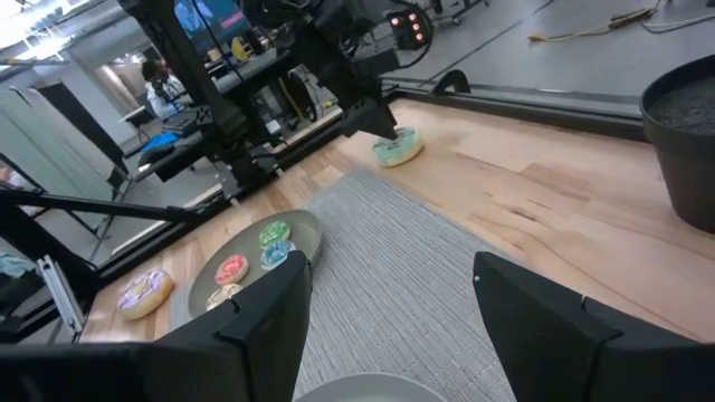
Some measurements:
Prompt: How far back from the lens is the spot at column 234, row 164? Give it in inches. Digits only.
Response: 28.4

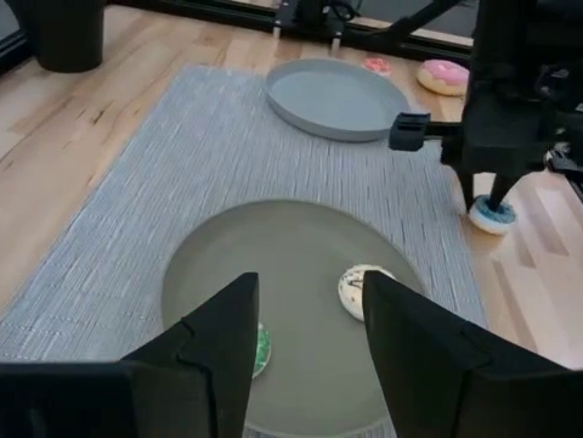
Prompt: How far back from the lens is the spot at column 582, row 21? Give it in inches. Digits only.
Response: 9.6

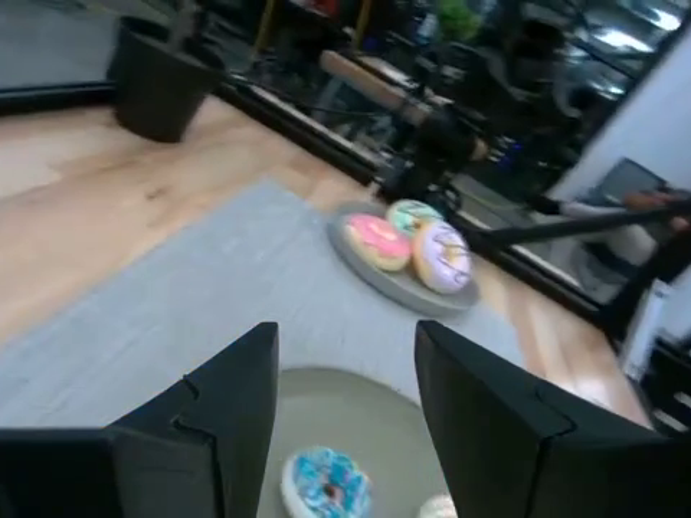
Prompt: How far back from the lens is the spot at column 169, row 166? Give it in inches. Digits only.
Response: 18.8

